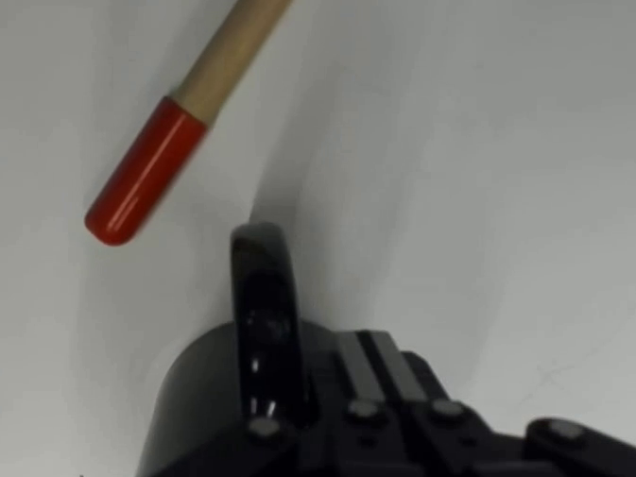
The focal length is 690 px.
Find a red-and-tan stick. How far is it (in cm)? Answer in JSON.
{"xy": [181, 119], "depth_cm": 20.5}
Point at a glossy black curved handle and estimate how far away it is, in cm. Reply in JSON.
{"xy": [274, 313], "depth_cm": 16.3}
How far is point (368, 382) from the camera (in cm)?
14.3
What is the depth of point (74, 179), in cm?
22.6
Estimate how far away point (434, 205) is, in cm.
22.5
